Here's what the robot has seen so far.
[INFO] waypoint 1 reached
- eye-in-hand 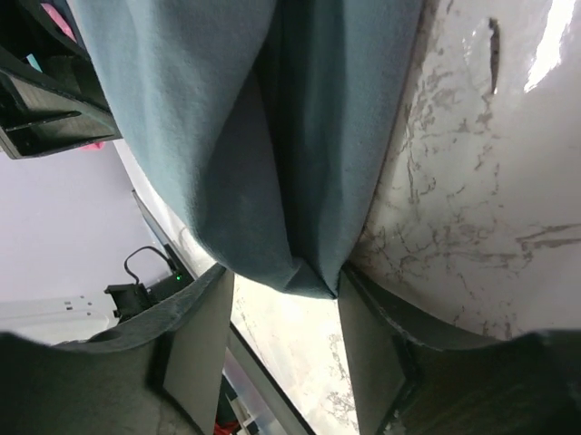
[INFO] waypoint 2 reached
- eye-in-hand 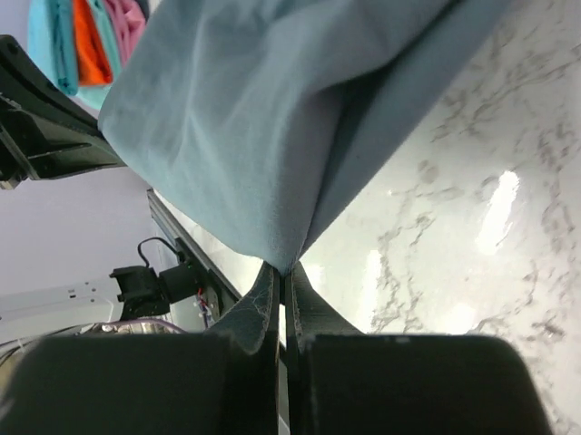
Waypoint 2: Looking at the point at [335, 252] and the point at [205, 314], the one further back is the point at [205, 314].
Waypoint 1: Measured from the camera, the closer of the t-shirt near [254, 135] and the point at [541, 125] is the point at [541, 125].
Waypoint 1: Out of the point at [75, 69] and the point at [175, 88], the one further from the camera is the point at [75, 69].
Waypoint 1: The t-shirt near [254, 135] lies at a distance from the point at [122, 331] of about 6.2 centimeters.
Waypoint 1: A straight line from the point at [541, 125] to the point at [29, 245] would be 91.9 centimeters long.
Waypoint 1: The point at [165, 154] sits 9.0 centimeters from the camera.
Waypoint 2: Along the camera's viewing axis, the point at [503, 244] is 17.5 centimeters out.
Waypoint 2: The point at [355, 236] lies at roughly 26.6 centimeters from the camera.
